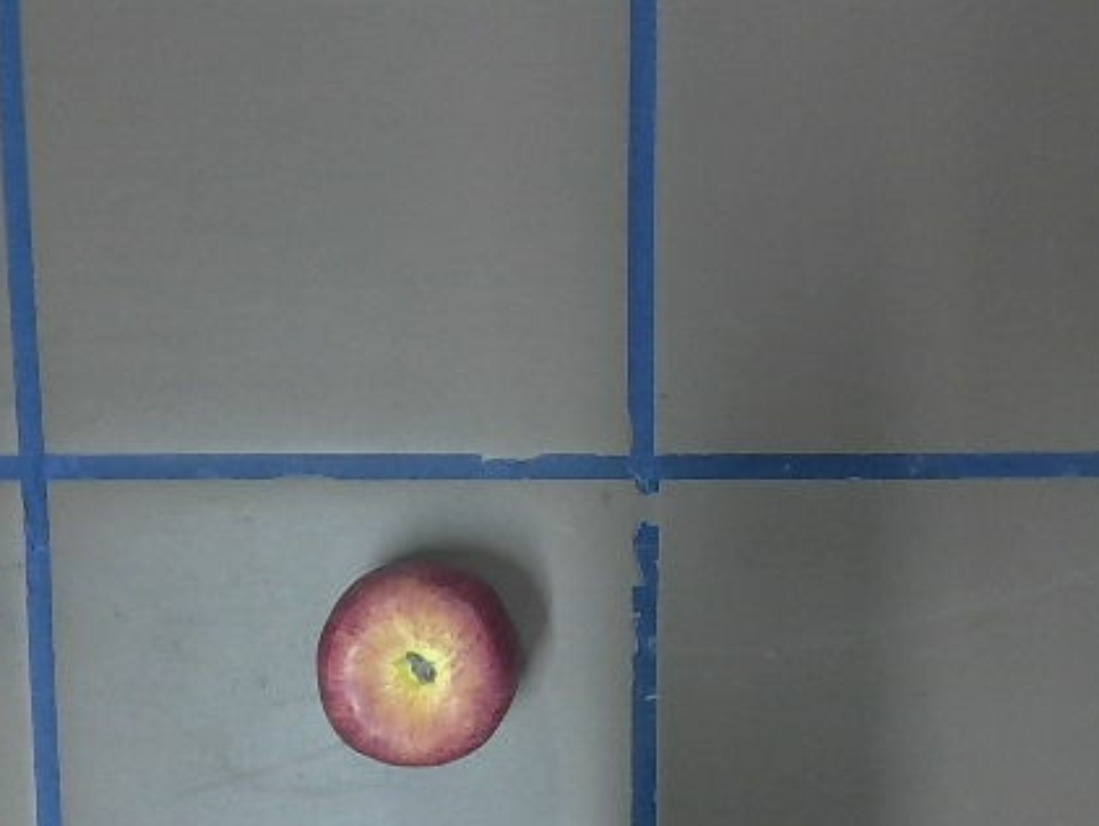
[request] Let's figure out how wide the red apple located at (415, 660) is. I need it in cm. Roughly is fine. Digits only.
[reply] 6
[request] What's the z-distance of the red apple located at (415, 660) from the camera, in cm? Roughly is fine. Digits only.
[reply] 38
